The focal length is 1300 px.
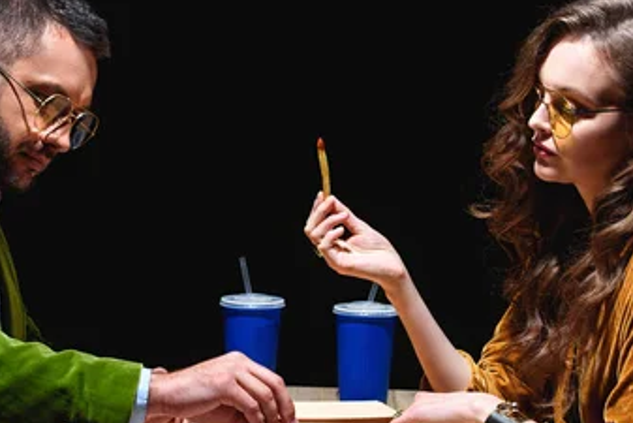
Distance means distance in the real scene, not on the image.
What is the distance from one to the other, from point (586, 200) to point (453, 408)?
518mm

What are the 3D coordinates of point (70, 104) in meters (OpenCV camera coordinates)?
(-0.48, -0.21, 2.52)

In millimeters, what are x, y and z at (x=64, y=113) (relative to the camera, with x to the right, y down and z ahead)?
(-493, -191, 2519)

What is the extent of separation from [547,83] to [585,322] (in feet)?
1.54

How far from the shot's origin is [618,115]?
2452 millimetres

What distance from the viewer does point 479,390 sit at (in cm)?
279

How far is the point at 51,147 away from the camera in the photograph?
254 centimetres

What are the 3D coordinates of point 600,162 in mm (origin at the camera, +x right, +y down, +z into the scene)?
(540, -93, 2487)

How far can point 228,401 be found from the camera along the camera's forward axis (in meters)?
2.01

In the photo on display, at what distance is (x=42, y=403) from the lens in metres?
1.94

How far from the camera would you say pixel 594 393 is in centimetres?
236

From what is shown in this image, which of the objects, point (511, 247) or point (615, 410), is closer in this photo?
point (615, 410)

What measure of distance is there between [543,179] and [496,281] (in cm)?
108

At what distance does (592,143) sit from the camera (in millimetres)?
2471

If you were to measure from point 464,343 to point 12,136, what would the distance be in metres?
1.82

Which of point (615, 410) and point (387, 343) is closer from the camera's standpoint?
point (615, 410)

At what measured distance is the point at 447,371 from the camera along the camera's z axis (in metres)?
2.77

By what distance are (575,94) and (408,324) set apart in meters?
0.62

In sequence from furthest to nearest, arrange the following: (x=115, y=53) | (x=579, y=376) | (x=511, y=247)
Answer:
1. (x=115, y=53)
2. (x=511, y=247)
3. (x=579, y=376)

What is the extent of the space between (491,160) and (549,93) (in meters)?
0.40

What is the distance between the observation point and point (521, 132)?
2.84m

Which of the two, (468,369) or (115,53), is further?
(115,53)

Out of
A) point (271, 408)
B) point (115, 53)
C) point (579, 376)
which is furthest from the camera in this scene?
point (115, 53)
